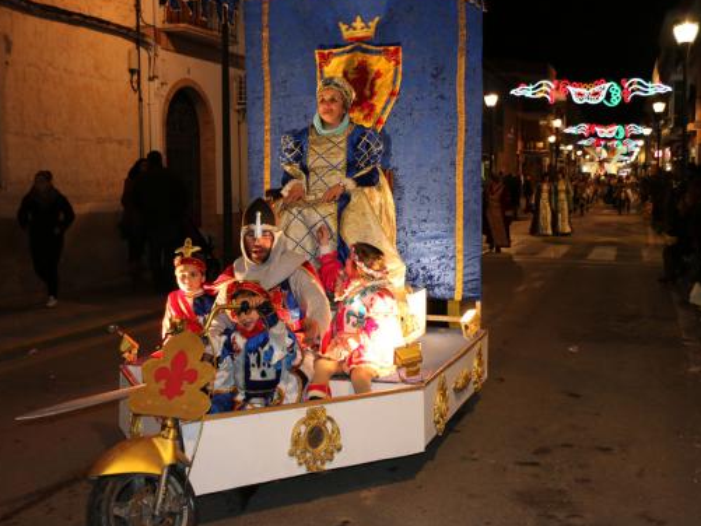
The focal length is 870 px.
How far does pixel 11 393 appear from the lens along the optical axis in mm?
7363

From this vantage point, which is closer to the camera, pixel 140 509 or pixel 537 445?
pixel 140 509

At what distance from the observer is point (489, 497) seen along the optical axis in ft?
15.9

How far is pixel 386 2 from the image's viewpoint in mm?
7505

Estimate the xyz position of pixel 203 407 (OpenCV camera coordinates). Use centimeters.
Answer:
(-65, 64, 387)

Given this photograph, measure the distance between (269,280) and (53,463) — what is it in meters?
1.81

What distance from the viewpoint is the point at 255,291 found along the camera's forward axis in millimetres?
4635

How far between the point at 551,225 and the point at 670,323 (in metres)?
15.0

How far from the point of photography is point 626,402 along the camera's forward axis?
22.7ft

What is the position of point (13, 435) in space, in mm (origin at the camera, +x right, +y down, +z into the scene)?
(-2344, 1202, 6105)

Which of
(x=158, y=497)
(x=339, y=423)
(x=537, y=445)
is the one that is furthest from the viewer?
(x=537, y=445)

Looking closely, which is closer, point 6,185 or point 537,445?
point 537,445

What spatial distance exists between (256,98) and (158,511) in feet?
15.6

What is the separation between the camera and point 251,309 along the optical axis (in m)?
4.60

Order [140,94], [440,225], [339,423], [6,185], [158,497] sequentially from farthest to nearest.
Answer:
1. [140,94]
2. [6,185]
3. [440,225]
4. [339,423]
5. [158,497]

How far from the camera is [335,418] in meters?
4.66

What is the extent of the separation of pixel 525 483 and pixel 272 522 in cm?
154

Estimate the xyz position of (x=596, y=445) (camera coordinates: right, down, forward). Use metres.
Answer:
(1.65, 1.22, 5.80)

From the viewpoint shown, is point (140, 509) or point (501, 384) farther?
point (501, 384)

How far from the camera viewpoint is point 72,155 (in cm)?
1351

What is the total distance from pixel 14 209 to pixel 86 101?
242 centimetres

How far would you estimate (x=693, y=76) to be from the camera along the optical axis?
47576 millimetres

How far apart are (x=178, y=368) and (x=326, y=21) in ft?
15.1
